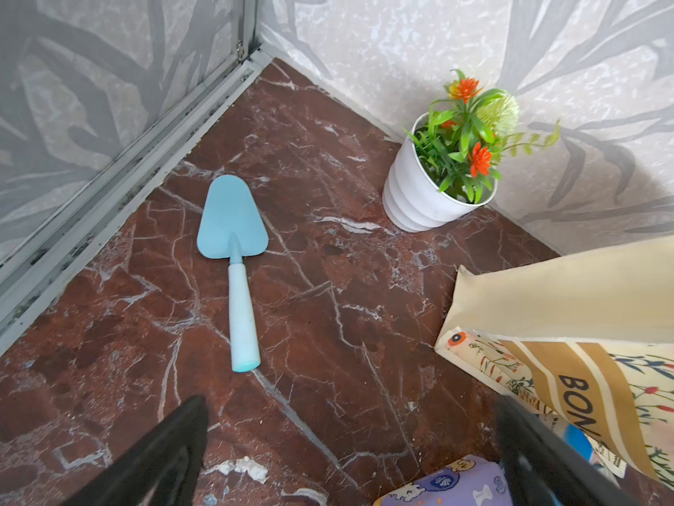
### If the purple pack and the blue toy shovel were swept rightward together in the camera's view, which of the purple pack or the blue toy shovel would be at the back, liable to be bumped from behind?
the blue toy shovel

### Suppose wrapping paper unrolled sideways across the frame reached the blue toy shovel first and the purple pack second. Which edge, right or left, did it start at?
left

### If the gripper ignored the item closer to the image's bottom edge, which of the purple pack or the blue toy shovel would it pick?
the blue toy shovel

### Were the photo reflected across its vertical midline, where would the plant end up, right or left?
left

### Moving sideways, through which edge could the plant leave the frame after the shorter trip: right or left?
right

